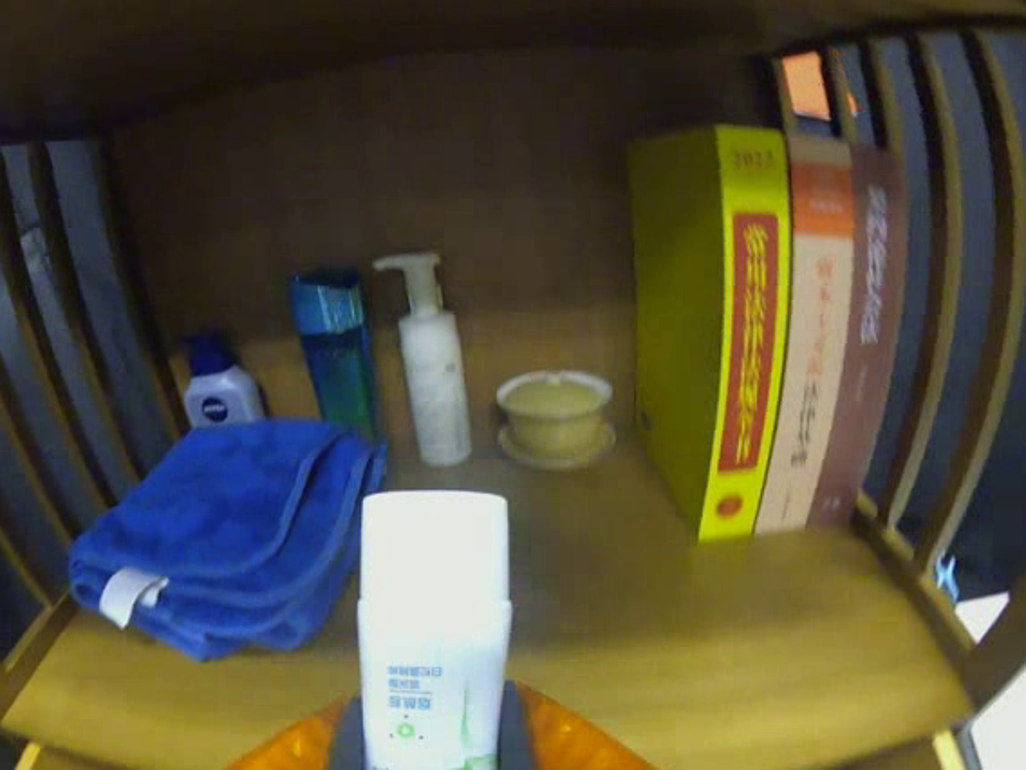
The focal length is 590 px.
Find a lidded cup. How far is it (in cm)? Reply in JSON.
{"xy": [553, 416], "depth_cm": 40.5}
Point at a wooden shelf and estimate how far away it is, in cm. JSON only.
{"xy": [705, 644], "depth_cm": 27.9}
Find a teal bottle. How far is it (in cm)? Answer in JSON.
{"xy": [336, 347], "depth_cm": 41.3}
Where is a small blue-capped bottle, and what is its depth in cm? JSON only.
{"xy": [219, 389], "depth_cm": 45.8}
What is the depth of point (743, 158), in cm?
22.1
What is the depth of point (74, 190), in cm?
36.1
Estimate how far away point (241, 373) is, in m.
0.471
